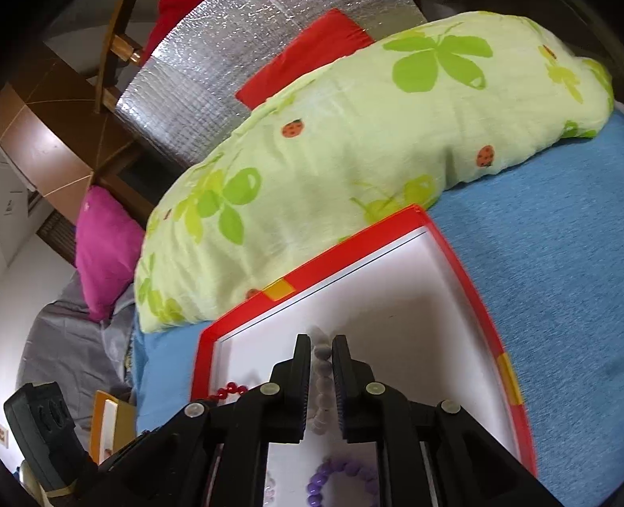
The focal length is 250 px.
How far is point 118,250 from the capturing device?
0.553 meters

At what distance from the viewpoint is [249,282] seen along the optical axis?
255 millimetres

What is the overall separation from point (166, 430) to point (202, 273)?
22.0 centimetres

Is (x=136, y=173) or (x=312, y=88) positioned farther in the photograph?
(x=136, y=173)

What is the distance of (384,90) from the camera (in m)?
0.140

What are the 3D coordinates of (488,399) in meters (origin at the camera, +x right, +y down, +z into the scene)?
(0.090, 0.071, 0.083)

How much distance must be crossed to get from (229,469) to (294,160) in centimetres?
18.1

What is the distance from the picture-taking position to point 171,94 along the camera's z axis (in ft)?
1.943

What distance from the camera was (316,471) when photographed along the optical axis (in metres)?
0.111

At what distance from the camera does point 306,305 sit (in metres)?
0.205

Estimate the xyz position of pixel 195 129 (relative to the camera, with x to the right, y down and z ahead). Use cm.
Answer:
(-40.5, -44.5, 71.4)

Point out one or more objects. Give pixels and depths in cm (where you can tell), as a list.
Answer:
- white bead bracelet (321, 371)
- red-rimmed white tray (332, 257): 19.2 cm

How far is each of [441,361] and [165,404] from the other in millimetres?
395

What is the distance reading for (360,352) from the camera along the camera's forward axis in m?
0.149

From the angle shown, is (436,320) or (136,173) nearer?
(436,320)

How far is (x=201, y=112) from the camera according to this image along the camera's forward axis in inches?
26.47

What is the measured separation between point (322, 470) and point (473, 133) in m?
0.240
